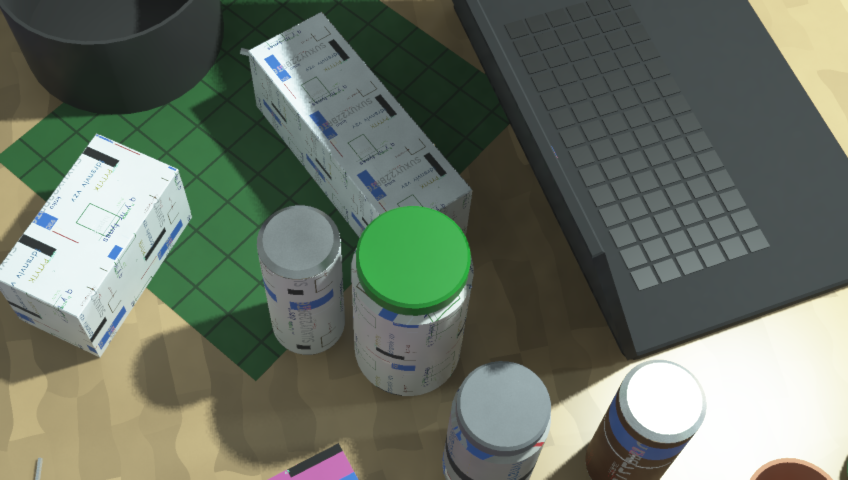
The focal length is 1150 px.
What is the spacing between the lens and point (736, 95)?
94.3cm

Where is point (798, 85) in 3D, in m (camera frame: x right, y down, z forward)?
(0.310, -0.128, 0.950)

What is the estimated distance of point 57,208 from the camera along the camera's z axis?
80.3 centimetres

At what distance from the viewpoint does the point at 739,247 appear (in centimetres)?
87.6

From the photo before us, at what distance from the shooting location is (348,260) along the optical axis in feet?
2.862

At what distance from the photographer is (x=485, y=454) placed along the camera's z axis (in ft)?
2.269

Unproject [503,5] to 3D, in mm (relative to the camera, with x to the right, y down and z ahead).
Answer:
(68, -200, 978)

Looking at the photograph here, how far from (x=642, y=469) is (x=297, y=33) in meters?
0.412

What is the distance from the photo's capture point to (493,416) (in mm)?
685

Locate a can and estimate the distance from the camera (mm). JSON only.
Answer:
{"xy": [647, 423], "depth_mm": 680}

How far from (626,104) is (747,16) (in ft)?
0.481

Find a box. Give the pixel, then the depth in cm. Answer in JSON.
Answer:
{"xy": [95, 244], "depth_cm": 79.1}

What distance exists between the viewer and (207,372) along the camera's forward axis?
0.826 metres

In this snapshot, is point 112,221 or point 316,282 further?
point 112,221

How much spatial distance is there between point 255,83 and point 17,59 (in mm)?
211

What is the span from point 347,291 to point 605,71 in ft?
0.941

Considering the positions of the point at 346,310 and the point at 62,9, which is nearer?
the point at 346,310

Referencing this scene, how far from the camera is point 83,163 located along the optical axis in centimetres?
82.1

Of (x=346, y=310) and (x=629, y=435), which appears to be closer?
(x=629, y=435)
